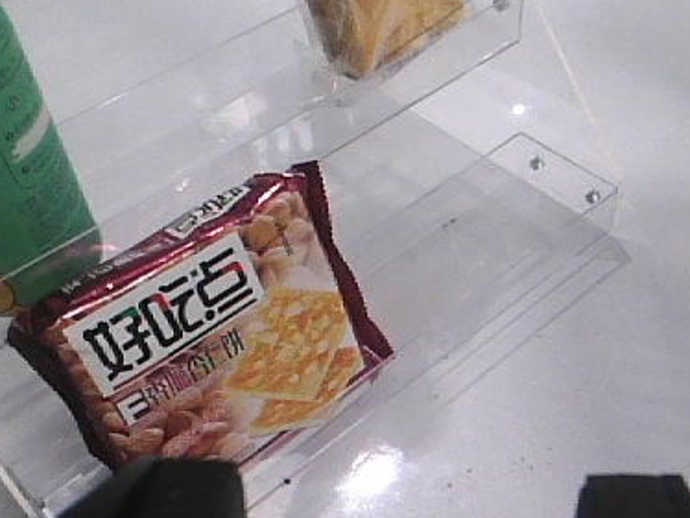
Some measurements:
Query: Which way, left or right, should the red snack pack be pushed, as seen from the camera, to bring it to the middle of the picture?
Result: right
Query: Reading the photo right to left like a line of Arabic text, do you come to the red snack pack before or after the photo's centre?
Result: after
